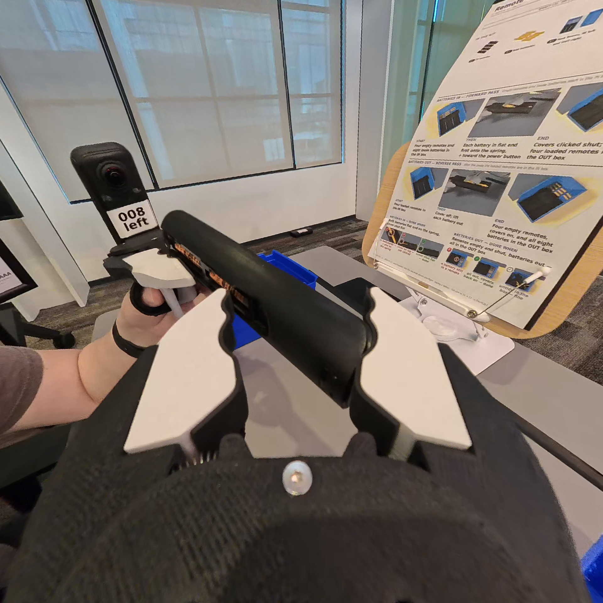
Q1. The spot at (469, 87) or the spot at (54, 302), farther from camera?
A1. the spot at (54, 302)

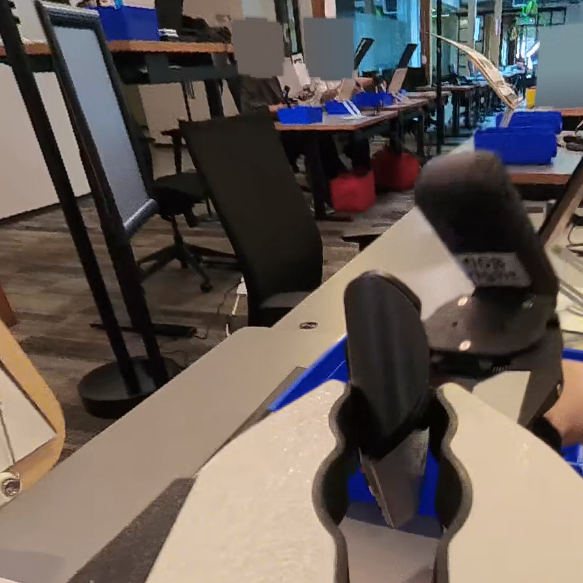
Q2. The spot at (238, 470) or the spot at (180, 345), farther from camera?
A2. the spot at (180, 345)

